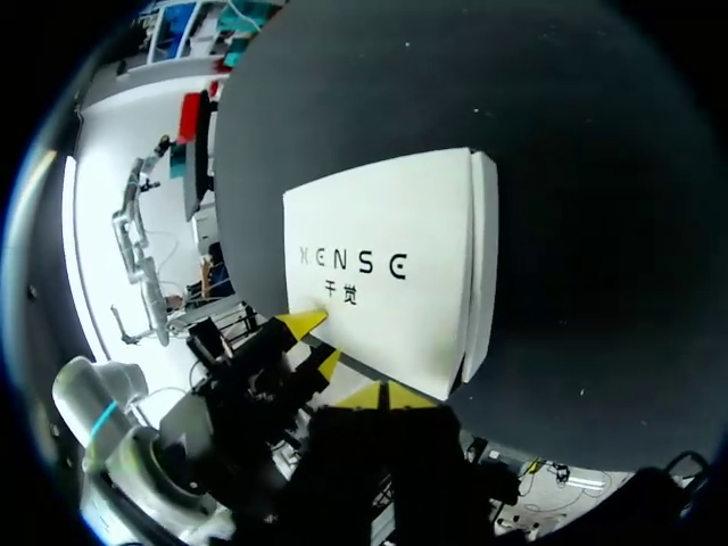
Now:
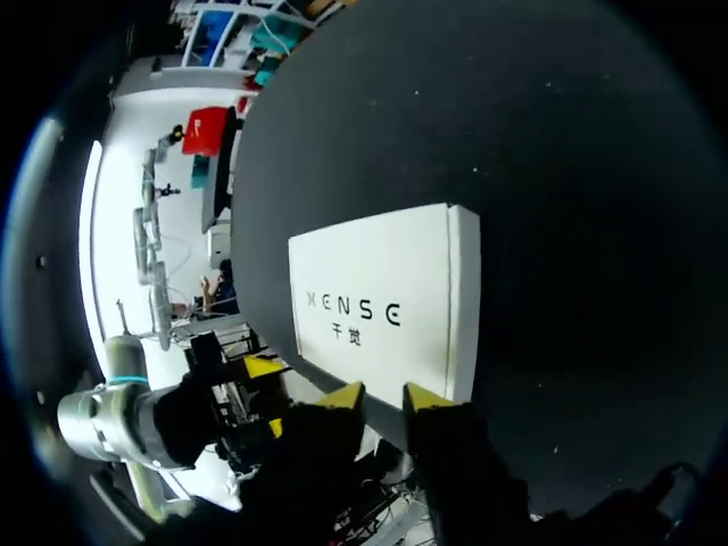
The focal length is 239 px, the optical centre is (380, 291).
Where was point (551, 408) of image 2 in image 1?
[572, 353]
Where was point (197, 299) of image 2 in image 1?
[190, 287]
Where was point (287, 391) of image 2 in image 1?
[289, 365]
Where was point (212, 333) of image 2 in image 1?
[209, 319]
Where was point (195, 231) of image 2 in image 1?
[179, 221]
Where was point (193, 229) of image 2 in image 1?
[178, 219]
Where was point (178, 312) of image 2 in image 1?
[172, 304]
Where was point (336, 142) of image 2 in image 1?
[321, 100]
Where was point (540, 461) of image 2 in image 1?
[563, 410]
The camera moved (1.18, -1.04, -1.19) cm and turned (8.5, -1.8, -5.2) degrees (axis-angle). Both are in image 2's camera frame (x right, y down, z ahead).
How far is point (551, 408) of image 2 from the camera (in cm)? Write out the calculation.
In image 1: (572, 353)
Lens distortion: too large to triangulate
Depth ≈ 12.2 cm
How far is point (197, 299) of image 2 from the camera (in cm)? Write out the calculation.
In image 1: (190, 287)
Lens distortion: too large to triangulate
Depth ≈ 208.1 cm
